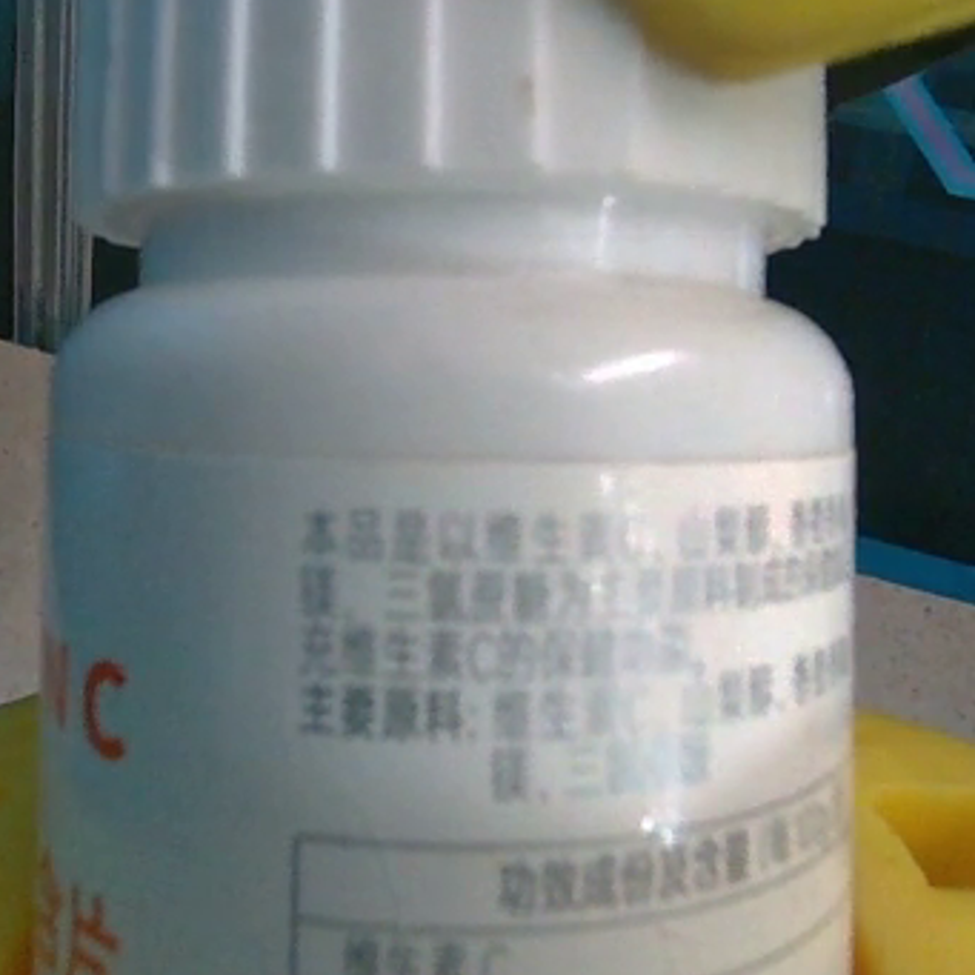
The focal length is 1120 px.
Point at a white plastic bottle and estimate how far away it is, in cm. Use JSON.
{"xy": [450, 584], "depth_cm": 4.6}
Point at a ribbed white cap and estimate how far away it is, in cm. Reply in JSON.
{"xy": [341, 10], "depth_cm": 4.8}
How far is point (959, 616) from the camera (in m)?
0.569
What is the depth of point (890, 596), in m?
0.578
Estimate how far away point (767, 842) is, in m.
0.049
